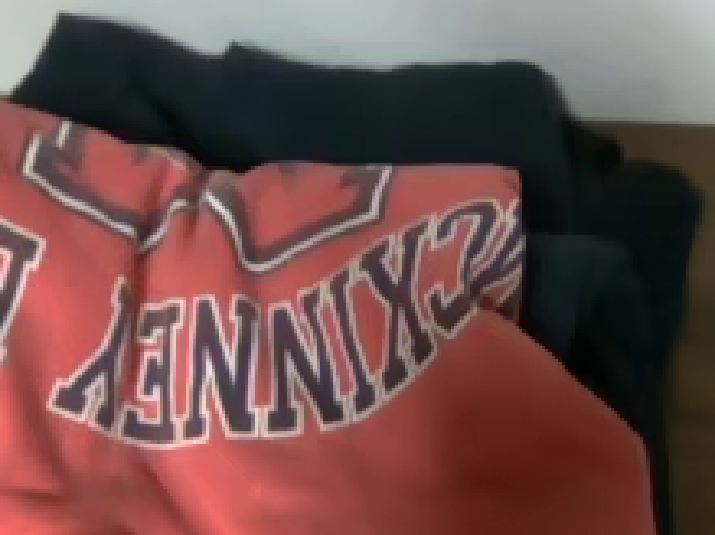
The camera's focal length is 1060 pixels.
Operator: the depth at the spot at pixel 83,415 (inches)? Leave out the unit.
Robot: 12.1
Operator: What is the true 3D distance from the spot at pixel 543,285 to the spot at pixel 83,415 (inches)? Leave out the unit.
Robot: 5.6
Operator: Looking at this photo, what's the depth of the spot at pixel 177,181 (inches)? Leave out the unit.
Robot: 13.7
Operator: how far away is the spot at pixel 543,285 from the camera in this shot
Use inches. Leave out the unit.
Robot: 12.7
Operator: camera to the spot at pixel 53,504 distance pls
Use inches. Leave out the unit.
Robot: 11.2
